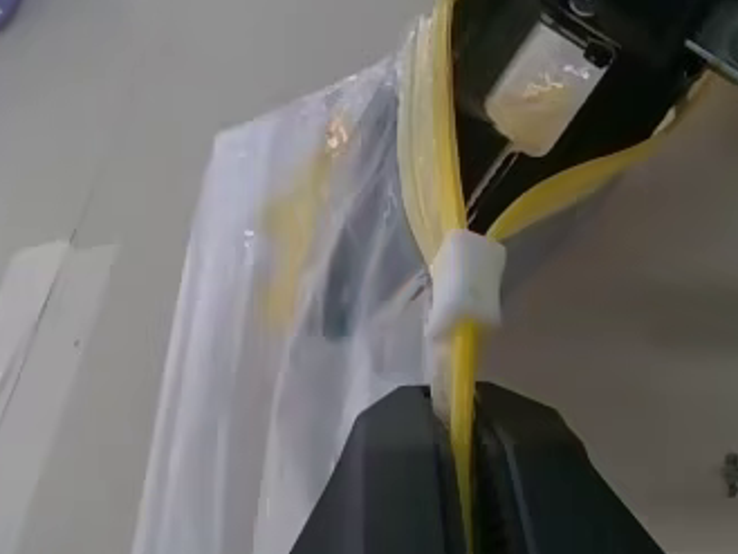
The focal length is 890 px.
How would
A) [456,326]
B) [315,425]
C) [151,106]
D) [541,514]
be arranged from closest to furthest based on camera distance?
[541,514] < [456,326] < [315,425] < [151,106]

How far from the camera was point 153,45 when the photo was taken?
340 mm

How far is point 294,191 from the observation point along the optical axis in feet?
0.779

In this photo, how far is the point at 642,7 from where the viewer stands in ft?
0.429

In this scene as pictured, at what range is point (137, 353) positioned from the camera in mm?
240

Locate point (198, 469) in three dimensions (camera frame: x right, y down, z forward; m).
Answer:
(-0.040, 0.046, 0.203)

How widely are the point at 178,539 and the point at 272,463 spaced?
2.8 centimetres

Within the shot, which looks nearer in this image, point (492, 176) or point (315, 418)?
point (492, 176)

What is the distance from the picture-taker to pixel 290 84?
10.74 inches

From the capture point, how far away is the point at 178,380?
22.5 centimetres

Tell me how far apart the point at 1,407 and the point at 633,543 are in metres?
0.234

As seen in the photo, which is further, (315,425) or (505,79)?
(315,425)

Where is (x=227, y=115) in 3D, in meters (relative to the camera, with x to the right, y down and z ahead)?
(-0.045, -0.050, 0.283)

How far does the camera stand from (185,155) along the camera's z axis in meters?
0.284

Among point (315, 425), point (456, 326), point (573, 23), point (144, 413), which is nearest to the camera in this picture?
point (456, 326)

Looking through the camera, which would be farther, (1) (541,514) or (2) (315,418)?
(2) (315,418)

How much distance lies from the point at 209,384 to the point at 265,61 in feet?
0.390

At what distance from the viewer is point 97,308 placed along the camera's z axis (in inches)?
10.30

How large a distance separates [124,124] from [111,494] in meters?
0.151

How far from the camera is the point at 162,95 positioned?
313 mm

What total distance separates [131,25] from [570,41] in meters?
0.264

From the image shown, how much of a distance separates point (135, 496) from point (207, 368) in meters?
0.036

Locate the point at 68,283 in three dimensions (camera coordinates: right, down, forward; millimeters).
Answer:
(-95, 3, 279)
